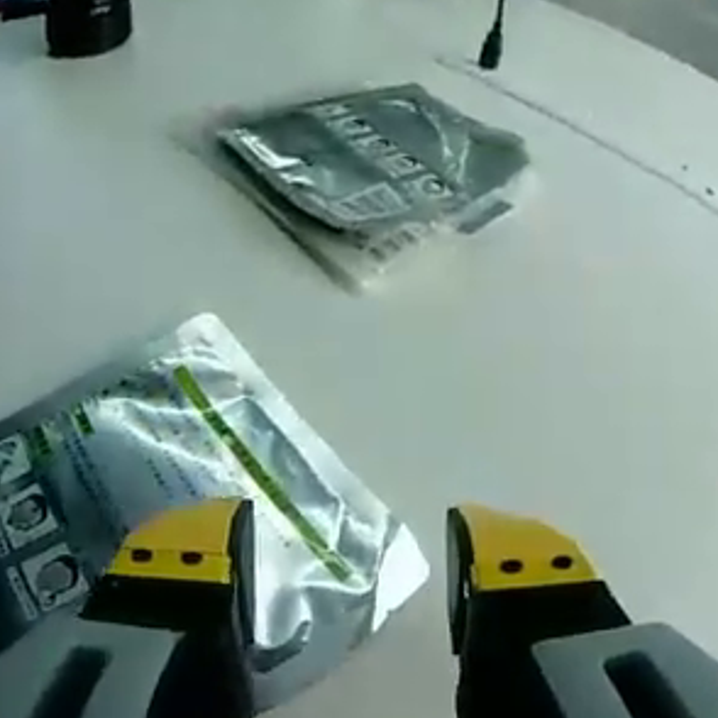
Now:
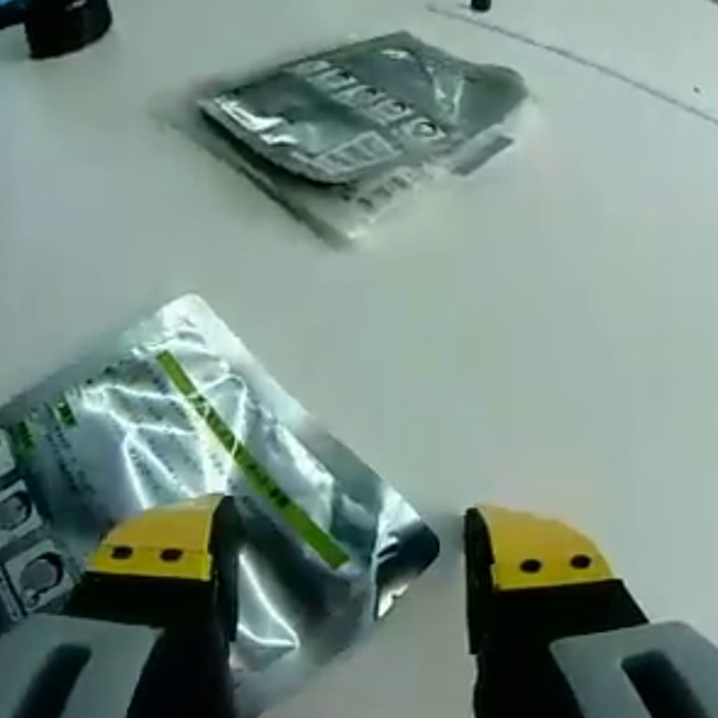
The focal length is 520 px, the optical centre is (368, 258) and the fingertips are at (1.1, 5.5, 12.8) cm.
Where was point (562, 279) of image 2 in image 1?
[551, 338]
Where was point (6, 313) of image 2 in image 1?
[19, 315]
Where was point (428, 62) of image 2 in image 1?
[435, 117]
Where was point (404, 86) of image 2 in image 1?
[414, 140]
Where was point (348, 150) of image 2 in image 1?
[360, 199]
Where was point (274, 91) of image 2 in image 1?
[294, 131]
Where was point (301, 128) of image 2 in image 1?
[318, 171]
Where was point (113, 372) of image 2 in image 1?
[129, 385]
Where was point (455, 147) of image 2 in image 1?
[460, 207]
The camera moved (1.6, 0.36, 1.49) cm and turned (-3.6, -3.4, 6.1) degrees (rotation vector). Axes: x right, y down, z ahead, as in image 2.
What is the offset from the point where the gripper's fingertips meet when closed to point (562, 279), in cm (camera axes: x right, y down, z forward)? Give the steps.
Same point in image 1: (551, 338)
Lens distortion: small
With the camera's turn undone = (551, 338) rotated by (3.6, 3.4, -6.1) degrees = (591, 285)
Shift in x = 591 - 562 = 29 px
Pixels from centre = 591 - 368 = 223 px
Depth = (focal length * move right - pixels from centre * move ahead) / shift = (520 * 1.6 - 223 * 1.49) / 29 = (832 - 332.27) / 29 = 499.73 / 29 = 17.2 cm
Right of the camera ≈ 6.8 cm
Down from the camera ≈ 0.7 cm
From the fingertips = (right, down, depth) - fingertips = (6.8, 0.7, 17.2) - (1.1, 5.5, 12.8) = (5.7, -4.8, 4.4) cm
If I closed now, would that point be between the fingertips? no
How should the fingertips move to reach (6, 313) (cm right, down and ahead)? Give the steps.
Same point in image 1: (19, 315)
Lens distortion: too large to triangulate
Depth by eye ≈ 16.2 cm
Right of the camera ≈ -13.9 cm
Down from the camera ≈ 2.1 cm
From the fingertips = (right, down, depth) - fingertips = (-13.9, 2.1, 16.2) - (1.1, 5.5, 12.8) = (-15.0, -3.4, 3.4) cm
If I closed now, would that point be between the fingertips? no
